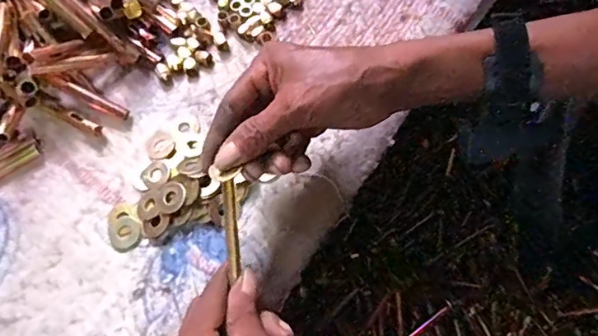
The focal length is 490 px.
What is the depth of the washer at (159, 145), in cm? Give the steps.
Endpoints: (161, 131), (161, 160)
Physical span ≈ 2.5 cm
Span in pixels = 160 - 131 = 29 px
Depth = focal length · physical span / span in pixels = 490 · 2.5 / 29 = 42.2 cm
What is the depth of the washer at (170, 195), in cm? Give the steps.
Endpoints: (172, 180), (172, 213)
Physical span ≈ 2.6 cm
Span in pixels = 213 - 180 = 33 px
Depth = focal length · physical span / span in pixels = 490 · 2.6 / 33 = 38.6 cm
